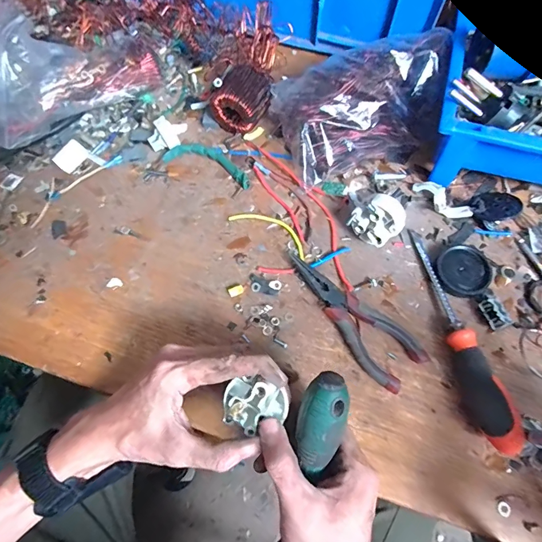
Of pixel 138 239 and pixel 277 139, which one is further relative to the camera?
pixel 277 139

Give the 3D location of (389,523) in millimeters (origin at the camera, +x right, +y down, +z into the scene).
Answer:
(131, 280, 414)

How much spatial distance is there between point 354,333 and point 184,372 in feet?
0.52

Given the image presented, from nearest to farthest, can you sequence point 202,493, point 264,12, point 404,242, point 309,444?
point 309,444, point 404,242, point 264,12, point 202,493

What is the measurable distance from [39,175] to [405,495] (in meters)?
0.50

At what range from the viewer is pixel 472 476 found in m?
0.32

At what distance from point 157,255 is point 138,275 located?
2.9cm

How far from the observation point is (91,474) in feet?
0.98

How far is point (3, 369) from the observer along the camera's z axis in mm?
921

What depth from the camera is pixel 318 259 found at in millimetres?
392

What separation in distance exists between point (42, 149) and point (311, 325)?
1.259 feet

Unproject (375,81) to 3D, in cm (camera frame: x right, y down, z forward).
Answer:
(11.2, -20.3, 40.1)

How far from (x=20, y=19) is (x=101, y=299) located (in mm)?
333

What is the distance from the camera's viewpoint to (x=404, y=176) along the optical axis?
0.43 meters

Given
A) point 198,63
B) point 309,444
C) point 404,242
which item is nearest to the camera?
point 309,444

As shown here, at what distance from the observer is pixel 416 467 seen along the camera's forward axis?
31.6 centimetres

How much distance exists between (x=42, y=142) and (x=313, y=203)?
332mm

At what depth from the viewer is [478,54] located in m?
0.40

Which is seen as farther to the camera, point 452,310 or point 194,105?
point 194,105

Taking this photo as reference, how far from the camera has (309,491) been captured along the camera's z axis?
0.25 meters

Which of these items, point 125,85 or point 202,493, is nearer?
point 125,85

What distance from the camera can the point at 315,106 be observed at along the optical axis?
399mm

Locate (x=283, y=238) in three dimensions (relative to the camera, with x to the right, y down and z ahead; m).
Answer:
(0.014, -0.036, 0.404)
